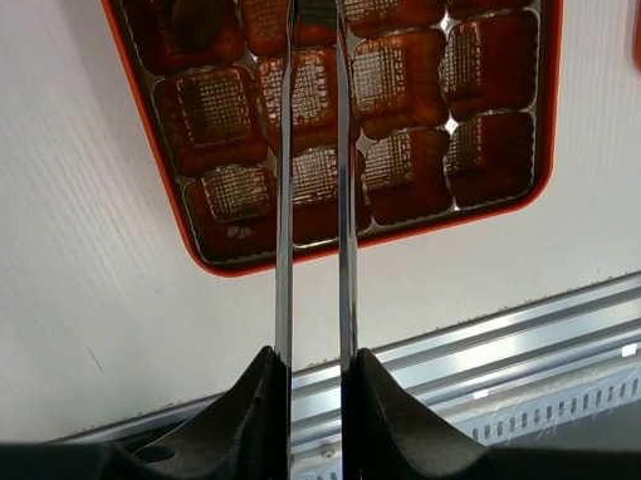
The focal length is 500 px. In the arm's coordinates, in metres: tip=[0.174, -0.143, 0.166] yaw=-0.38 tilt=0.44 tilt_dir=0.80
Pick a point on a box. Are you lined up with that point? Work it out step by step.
Box: pixel (145, 96)
Where the gripper would land: (275, 232)
Error right in the image ≈ -0.052 m
Error up in the image ≈ 0.066 m
Image right, in the arm's axes = (cos(yaw), sin(yaw)) = (cos(-0.38), sin(-0.38)) = (0.929, -0.371)
Image up, in the arm's axes = (-sin(yaw), cos(yaw)) = (0.371, 0.929)
Move = error right · image right + error up · image up = -0.052 · (0.929, -0.371) + 0.066 · (0.371, 0.929) = (-0.024, 0.081) m
Goal = tip + move = (0.174, -0.143) + (-0.024, 0.081) = (0.150, -0.062) m
Distance to move = √((-0.024)² + 0.081²) = 0.084 m
Lined up (within 0.02 m)? 0.084 ≥ 0.02, so no
